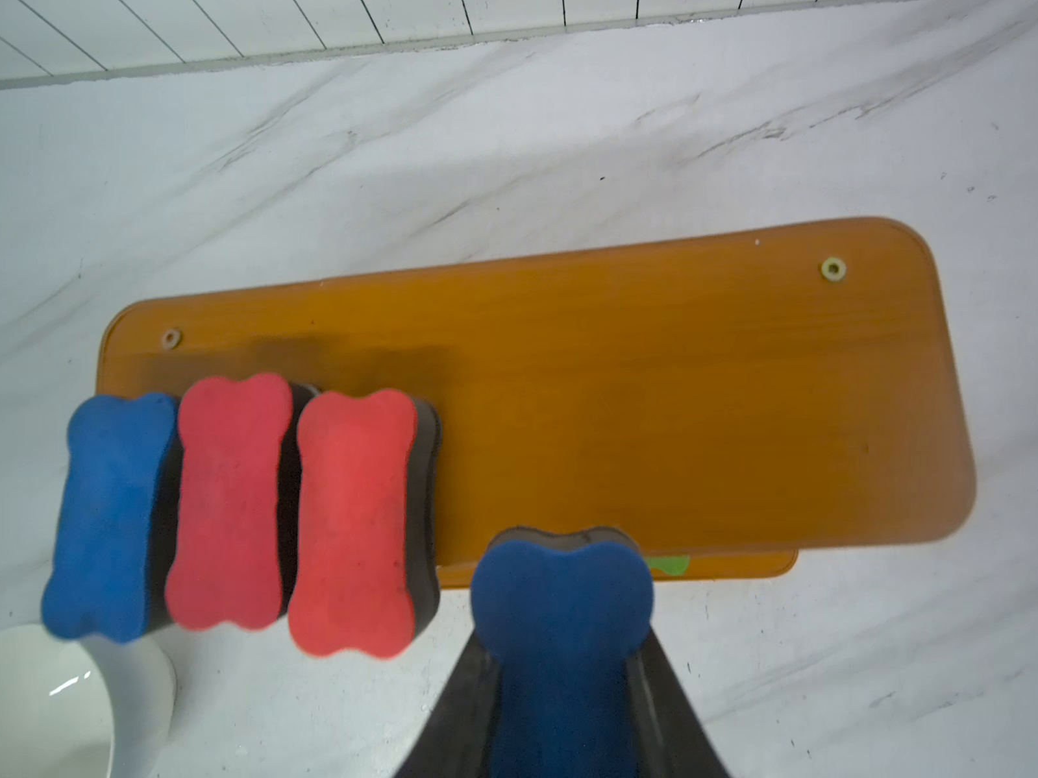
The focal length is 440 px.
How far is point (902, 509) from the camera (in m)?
0.132
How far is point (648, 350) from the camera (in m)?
0.147
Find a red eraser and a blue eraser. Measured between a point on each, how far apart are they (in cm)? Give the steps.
Red eraser: pixel (364, 603), depth ≈ 12.5 cm
Blue eraser: pixel (117, 511), depth ≈ 13.7 cm
Gap across the image ≈ 8.5 cm
Depth gap = 13.7 - 12.5 = 1.2 cm
Total distance = √(gap across the image² + depth gap²) = √(8.5² + 1.2²) = 8.6 cm
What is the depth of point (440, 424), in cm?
14.9
